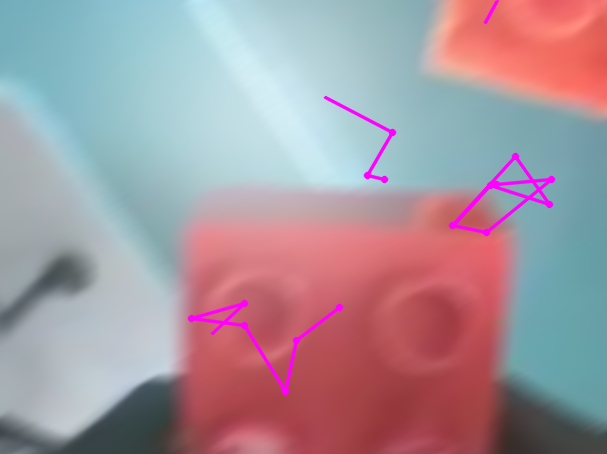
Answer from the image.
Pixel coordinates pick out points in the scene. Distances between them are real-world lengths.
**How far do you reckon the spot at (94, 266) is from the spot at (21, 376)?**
0.35 meters

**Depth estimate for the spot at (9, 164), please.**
1.47 meters

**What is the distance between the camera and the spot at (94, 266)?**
1.53 meters

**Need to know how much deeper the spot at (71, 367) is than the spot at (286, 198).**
1.57 meters

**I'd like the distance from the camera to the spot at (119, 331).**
1.59 meters

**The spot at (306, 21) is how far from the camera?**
0.18 meters

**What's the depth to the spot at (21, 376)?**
1.73 meters

